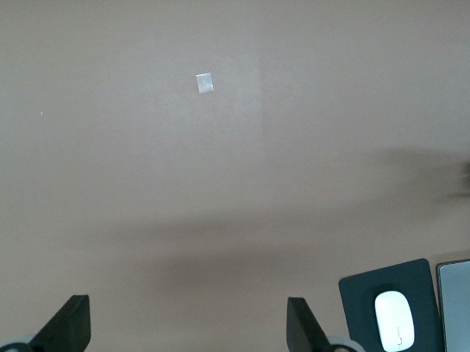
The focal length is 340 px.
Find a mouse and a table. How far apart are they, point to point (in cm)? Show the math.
Mouse: pixel (394, 320), depth ≈ 57.2 cm
Table: pixel (185, 313), depth ≈ 59.3 cm
Difference in the image plane ≈ 36.1 cm
Depth difference = 59.3 − 57.2 = 2.1 cm
Straight-line distance = √(difference in the image plane² + depth difference²) = √(36.1² + 2.1²) = 36.2 cm
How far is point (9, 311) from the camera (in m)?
0.595
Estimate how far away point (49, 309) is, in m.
0.594
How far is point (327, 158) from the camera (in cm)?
56.5
